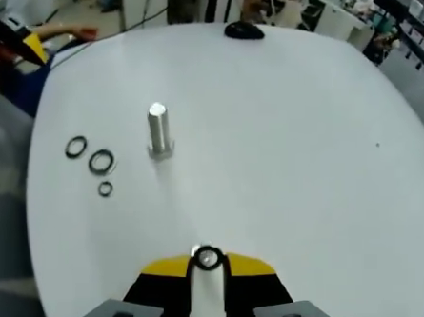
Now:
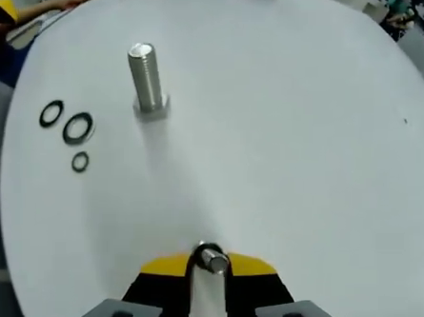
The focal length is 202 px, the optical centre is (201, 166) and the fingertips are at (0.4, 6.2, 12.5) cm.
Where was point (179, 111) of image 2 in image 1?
[182, 146]
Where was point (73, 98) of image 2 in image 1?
[95, 135]
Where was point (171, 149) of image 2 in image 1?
[178, 182]
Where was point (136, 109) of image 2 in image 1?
[149, 150]
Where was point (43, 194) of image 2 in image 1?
[72, 213]
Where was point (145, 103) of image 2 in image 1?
[157, 146]
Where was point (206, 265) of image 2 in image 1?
[206, 266]
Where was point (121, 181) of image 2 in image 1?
[140, 205]
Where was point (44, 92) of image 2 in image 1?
[66, 127]
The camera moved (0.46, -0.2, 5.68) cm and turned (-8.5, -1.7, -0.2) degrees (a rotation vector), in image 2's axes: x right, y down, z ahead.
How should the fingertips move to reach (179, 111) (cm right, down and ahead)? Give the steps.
In image 1: (182, 146)
Lens distortion: too large to triangulate
Depth: about 17.4 cm
Right of the camera = (x - centre x) * depth / focal length = (179 - 201) * 17.4 / 202 = -1.9 cm
Down from the camera = (y - centre y) * depth / focal length = (111 - 166) * 17.4 / 202 = -4.7 cm
Offset = (right, down, depth) - fingertips = (-1.9, -4.7, 17.4) - (0.4, 6.2, 12.5) = (-2.3, -10.9, 4.9) cm
Between the fingers? no
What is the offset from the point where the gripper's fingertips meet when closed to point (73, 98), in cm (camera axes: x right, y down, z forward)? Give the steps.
In image 1: (95, 135)
Lens distortion: too large to triangulate
Depth: about 17.6 cm
Right of the camera: about -13.7 cm
Down from the camera: about -7.3 cm
Offset = (right, down, depth) - fingertips = (-13.7, -7.3, 17.6) - (0.4, 6.2, 12.5) = (-14.1, -13.5, 5.1) cm
Between the fingers? no
